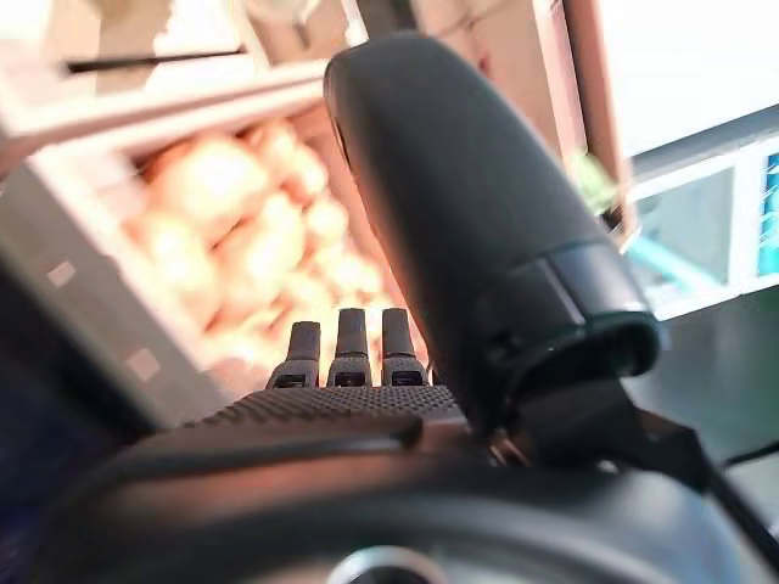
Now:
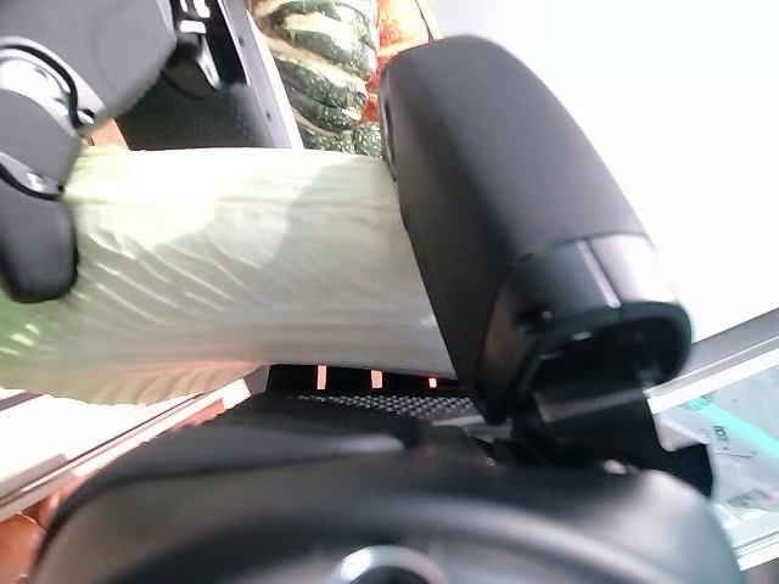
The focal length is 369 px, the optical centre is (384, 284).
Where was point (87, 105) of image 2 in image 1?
out of view
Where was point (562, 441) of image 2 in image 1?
on the gripper
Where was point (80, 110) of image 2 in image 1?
out of view
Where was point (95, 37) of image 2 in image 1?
out of view
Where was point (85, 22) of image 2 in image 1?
out of view
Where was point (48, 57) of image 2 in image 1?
out of view
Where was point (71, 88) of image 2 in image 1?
out of view
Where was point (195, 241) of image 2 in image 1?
out of view
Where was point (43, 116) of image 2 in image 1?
out of view
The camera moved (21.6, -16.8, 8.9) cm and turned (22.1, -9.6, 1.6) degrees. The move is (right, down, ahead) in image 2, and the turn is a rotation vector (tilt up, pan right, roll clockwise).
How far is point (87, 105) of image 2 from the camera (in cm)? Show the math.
In image 1: out of view, so can't triangulate
Estimated depth ≈ 11.4 cm
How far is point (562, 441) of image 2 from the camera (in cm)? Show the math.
In image 1: it moves with the camera, so can't triangulate
Estimated depth ≈ 5.7 cm
